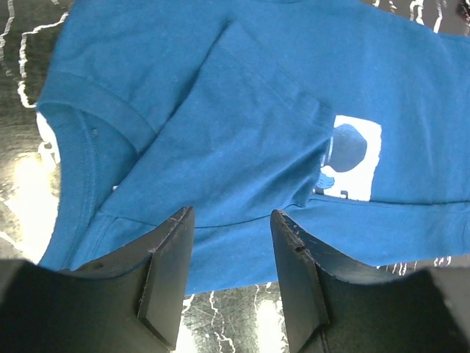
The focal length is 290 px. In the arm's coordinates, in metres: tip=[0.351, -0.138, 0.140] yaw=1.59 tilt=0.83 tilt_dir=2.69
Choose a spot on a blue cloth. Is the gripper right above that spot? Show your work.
Blue cloth: pixel (237, 109)
Spot straight below the gripper: (174, 182)
Error right in the picture ≈ 0.060 m
Error up in the picture ≈ 0.066 m
Picture right, in the arm's axes = (cos(yaw), sin(yaw)) = (cos(1.59), sin(1.59)) = (-0.019, 1.000)
Picture up, in the arm's axes = (-sin(yaw), cos(yaw)) = (-1.000, -0.019)
Move = error right × picture right + error up × picture up = 0.060 × (-0.019, 1.000) + 0.066 × (-1.000, -0.019) = (-0.067, 0.059) m
Target = tip + move = (0.351, -0.138) + (-0.067, 0.059) = (0.284, -0.079) m
Length of the move = √((-0.067)² + 0.059²) = 0.089 m
Lined up (within 0.02 m)? 0.089 ≥ 0.02, so no
